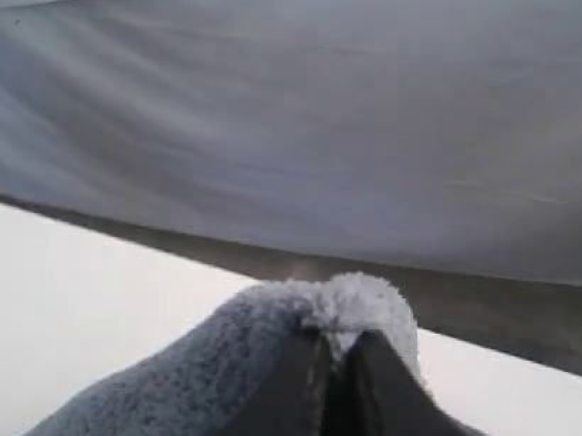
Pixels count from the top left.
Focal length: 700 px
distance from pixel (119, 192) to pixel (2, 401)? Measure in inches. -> ~37.1in
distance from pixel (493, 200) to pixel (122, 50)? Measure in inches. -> ~25.4in
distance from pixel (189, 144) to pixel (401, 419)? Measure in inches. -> ~46.5in
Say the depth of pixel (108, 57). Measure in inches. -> It's about 44.7in away.
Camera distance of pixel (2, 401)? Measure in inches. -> The depth is 18.8in.
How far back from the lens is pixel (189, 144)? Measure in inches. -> That's 48.8in.
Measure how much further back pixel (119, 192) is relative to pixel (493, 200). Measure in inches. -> 9.5in.
